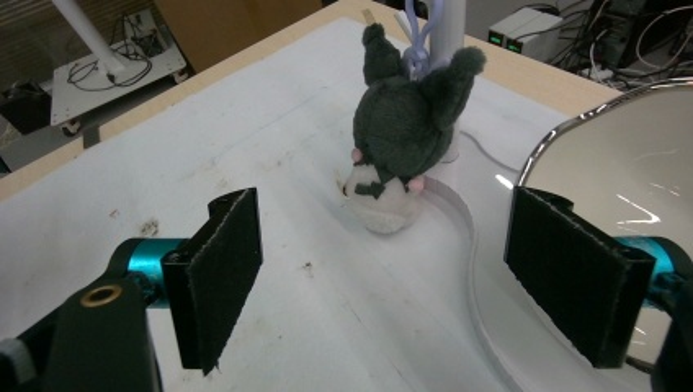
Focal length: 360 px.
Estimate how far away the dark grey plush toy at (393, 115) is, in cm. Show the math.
Physical size ≈ 5.8 cm
Opposite edges: (358, 107), (453, 129)
Size in pixels = √((453 − 358)² + (129 − 107)²) = 98 px
Depth = focal length × physical size / size in pixels = 360 × 5.8 / 98 = 21.3 cm
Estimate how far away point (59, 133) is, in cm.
178.6
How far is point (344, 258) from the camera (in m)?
0.254
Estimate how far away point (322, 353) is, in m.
0.215
